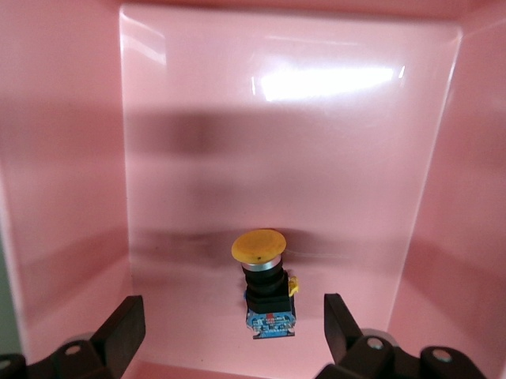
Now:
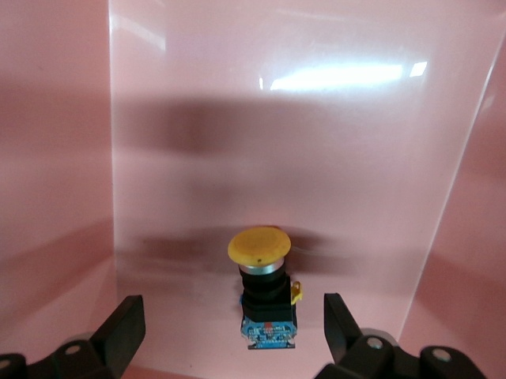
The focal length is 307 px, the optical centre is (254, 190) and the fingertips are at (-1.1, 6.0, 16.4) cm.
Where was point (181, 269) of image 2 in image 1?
[189, 270]
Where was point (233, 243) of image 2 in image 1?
[236, 244]
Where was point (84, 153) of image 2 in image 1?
[102, 162]
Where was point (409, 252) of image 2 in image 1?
[393, 244]
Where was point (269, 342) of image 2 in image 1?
[271, 331]
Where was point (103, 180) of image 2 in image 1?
[117, 186]
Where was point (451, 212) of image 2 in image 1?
[426, 207]
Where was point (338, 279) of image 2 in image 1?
[331, 271]
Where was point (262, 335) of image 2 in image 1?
[265, 326]
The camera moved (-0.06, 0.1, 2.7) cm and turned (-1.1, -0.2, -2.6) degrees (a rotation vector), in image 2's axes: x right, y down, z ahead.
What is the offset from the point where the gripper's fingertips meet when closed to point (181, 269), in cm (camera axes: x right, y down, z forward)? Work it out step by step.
In image 1: (189, 270)
Lens distortion: small
Corrected for the turn = (189, 270) rotated by (1.1, 0.2, 2.6) degrees = (187, 261)
Parallax in y = 261 − 269 = -8 px, too small to triangulate
Depth ≈ 22.4 cm
Right of the camera = (x − centre x) × depth ÷ focal length = (181 − 254) × 22.4 ÷ 307 = -5.3 cm
Down from the camera = (y − centre y) × depth ÷ focal length = (269 − 190) × 22.4 ÷ 307 = 5.8 cm
Offset = (right, down, depth) − fingertips = (-5.3, 5.8, 22.4) − (-1.1, 6.0, 16.4) = (-4.2, -0.2, 6.0) cm
Between the fingers? no
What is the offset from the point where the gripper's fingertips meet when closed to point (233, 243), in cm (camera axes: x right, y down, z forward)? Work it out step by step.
In image 1: (236, 244)
Lens distortion: small
Corrected for the turn = (236, 244) rotated by (1.1, 0.2, 2.6) degrees = (235, 237)
Parallax in y = 237 − 243 = -6 px, too small to triangulate
Depth ≈ 19.3 cm
Right of the camera = (x − centre x) × depth ÷ focal length = (233 − 254) × 19.3 ÷ 307 = -1.3 cm
Down from the camera = (y − centre y) × depth ÷ focal length = (243 − 190) × 19.3 ÷ 307 = 3.3 cm
Offset = (right, down, depth) − fingertips = (-1.3, 3.3, 19.3) − (-1.1, 6.0, 16.4) = (-0.2, -2.7, 2.9) cm
Between the fingers? no
